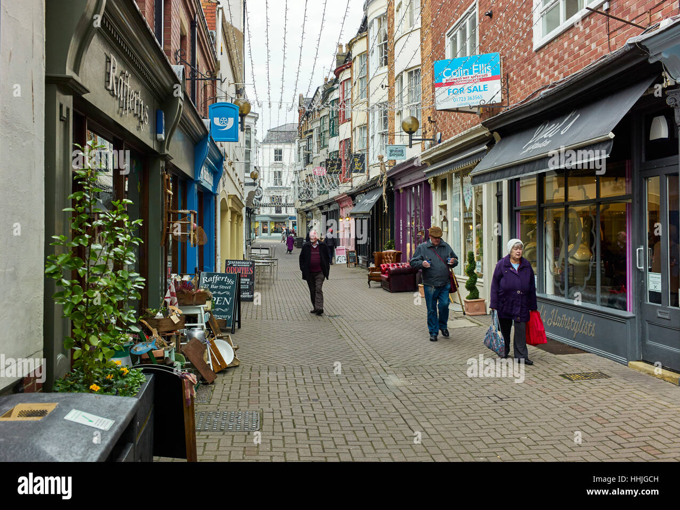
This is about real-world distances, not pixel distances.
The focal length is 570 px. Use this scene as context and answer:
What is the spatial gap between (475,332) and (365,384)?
4.16 m

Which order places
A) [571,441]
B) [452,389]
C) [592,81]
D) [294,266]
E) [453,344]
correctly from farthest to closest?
[294,266], [453,344], [592,81], [452,389], [571,441]

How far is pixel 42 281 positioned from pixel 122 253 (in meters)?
0.57

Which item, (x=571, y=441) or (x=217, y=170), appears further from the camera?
(x=217, y=170)

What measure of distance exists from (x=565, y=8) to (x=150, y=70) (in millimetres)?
6760

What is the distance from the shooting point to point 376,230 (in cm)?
2688

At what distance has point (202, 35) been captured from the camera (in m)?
13.9

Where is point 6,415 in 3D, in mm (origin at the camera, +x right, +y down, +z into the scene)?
(-1587, 764, 2719)

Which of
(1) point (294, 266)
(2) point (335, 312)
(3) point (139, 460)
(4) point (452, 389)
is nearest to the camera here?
(3) point (139, 460)

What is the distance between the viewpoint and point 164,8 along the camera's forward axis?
371 inches

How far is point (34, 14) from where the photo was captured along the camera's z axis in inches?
146

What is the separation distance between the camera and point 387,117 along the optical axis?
2362 cm

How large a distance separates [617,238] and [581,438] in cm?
408

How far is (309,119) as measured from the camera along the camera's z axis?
51.6 meters

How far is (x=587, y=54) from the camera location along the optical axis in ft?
28.3

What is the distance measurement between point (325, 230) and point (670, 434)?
43.3 metres

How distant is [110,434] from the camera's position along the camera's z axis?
2682 mm

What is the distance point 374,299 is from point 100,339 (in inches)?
488

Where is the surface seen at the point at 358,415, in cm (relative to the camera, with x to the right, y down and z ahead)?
(19, 160, 570)

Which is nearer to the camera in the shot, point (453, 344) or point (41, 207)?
point (41, 207)

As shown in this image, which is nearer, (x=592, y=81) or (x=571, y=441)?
(x=571, y=441)

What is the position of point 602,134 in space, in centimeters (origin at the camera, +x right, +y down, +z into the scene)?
(321, -148, 703)

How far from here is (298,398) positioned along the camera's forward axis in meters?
6.31
